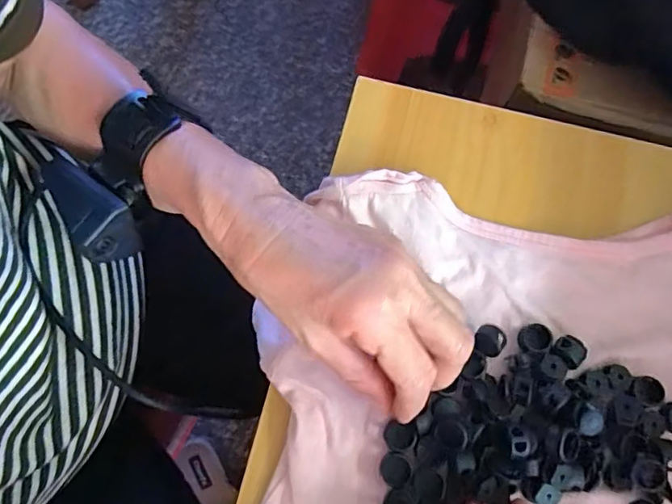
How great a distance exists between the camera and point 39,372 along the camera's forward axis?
297 mm

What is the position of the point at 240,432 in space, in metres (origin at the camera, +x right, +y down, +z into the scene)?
(-0.144, 0.272, 0.793)

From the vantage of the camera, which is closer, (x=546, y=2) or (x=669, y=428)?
(x=669, y=428)

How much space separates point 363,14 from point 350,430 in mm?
876

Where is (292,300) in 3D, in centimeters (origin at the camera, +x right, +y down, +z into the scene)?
(-1.9, 2.2, 23.7)

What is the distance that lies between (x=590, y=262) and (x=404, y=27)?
0.65 m

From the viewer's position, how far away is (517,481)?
26.2 cm

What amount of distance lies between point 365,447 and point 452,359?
8.2cm

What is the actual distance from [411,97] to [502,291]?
0.460 feet

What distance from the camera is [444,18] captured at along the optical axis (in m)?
0.79

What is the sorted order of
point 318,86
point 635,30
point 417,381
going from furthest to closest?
point 318,86 → point 635,30 → point 417,381

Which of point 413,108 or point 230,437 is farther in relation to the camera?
point 230,437

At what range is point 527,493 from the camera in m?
0.27

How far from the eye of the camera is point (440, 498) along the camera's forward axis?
10.54 inches

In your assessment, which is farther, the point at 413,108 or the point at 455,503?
the point at 413,108

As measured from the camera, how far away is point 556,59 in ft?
1.38

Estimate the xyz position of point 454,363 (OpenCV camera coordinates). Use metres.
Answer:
(0.055, 0.051, 0.243)

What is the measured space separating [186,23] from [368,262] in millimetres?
919

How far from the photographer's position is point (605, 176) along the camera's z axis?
14.10 inches

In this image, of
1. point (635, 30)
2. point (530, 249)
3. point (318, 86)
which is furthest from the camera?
point (318, 86)

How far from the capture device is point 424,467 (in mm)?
275

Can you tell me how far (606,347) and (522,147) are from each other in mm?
140

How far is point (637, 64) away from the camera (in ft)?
1.34
